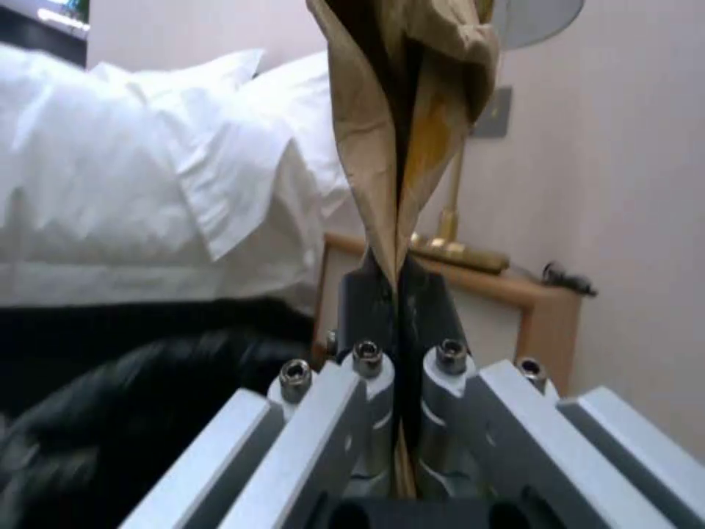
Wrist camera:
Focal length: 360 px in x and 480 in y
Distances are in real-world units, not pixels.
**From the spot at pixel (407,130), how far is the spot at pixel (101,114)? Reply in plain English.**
Somewhere around 51.2 centimetres.

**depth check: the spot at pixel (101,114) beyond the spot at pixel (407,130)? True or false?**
True

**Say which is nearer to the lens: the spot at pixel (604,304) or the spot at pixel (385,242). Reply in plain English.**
Going with the spot at pixel (385,242).

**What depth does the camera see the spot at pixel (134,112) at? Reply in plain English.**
I'd say 51.3 centimetres.

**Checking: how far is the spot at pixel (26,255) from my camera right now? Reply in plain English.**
41.0 centimetres from the camera.

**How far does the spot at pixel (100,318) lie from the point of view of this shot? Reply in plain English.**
Roughly 51.4 centimetres.

